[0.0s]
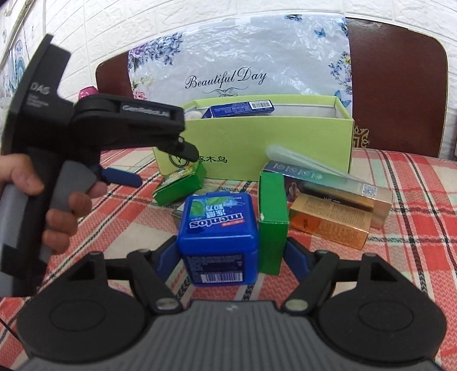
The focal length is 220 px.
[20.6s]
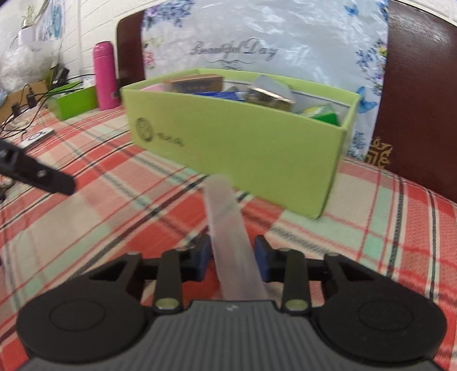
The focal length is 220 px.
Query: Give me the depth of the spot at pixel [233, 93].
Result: ~23.6 centimetres.
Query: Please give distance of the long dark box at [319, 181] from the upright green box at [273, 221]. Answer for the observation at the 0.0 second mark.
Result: ~11.9 centimetres.
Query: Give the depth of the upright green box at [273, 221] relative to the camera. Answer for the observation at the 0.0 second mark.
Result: ~11.8 centimetres.
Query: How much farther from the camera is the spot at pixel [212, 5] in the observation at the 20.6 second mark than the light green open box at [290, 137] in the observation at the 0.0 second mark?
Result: 4.3 centimetres.
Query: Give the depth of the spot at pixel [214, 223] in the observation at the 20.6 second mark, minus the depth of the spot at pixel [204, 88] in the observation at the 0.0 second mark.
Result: -27.1 centimetres.
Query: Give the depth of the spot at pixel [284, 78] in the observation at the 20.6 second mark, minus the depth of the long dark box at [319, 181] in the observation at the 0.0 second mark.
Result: 6.6 centimetres.
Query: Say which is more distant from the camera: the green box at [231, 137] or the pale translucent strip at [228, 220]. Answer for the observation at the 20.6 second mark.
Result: The green box.
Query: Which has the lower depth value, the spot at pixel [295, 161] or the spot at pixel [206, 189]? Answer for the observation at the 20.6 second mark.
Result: The spot at pixel [295, 161].
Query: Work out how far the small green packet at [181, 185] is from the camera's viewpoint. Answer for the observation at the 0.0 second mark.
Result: ~25.5 centimetres.
